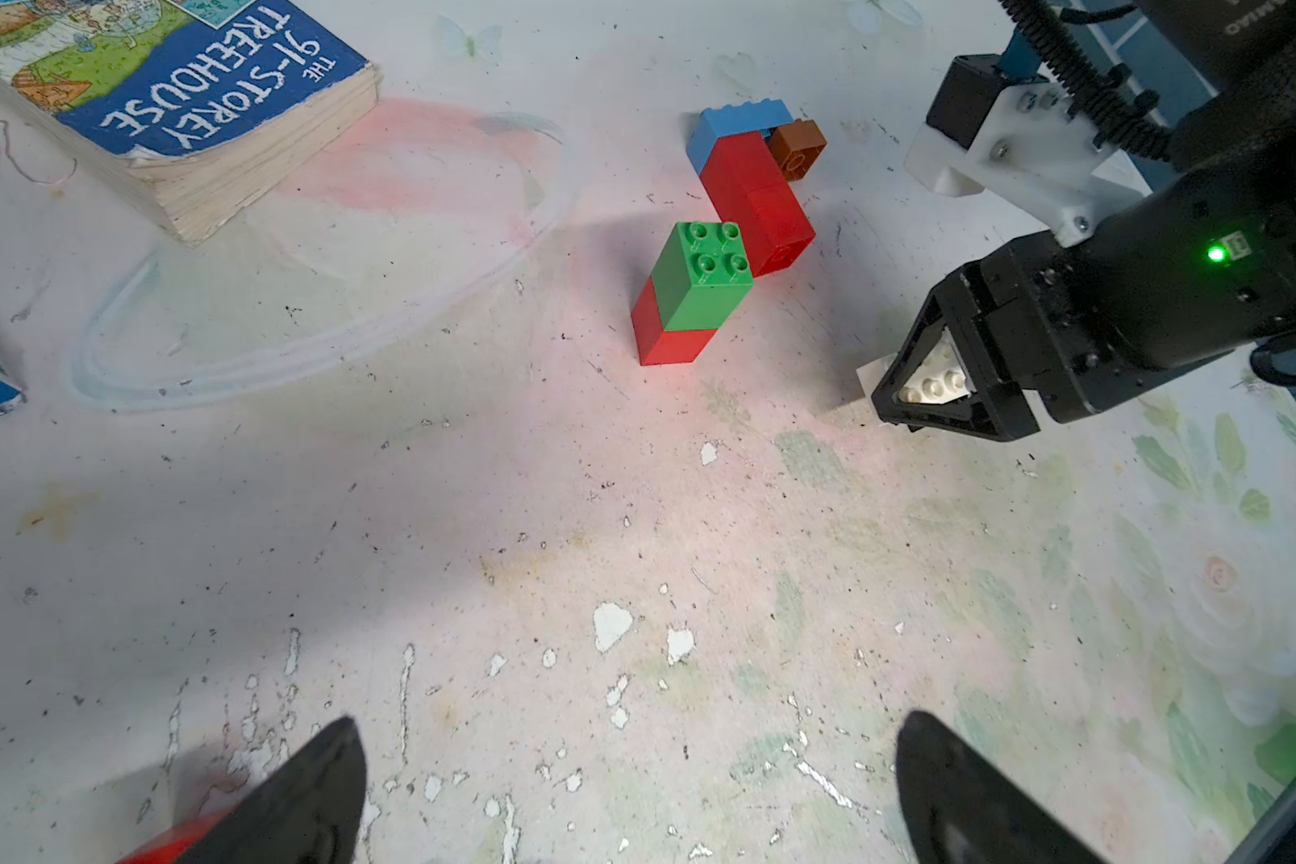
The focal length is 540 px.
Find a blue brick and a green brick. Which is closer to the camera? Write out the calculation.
Blue brick: at (736, 119), depth ≈ 34.4 cm
Green brick: at (704, 281), depth ≈ 24.1 cm
Depths: 24.1 < 34.4
Closer: green brick
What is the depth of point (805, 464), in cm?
31.2
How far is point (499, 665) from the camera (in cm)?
24.0
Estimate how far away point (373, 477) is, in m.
0.25
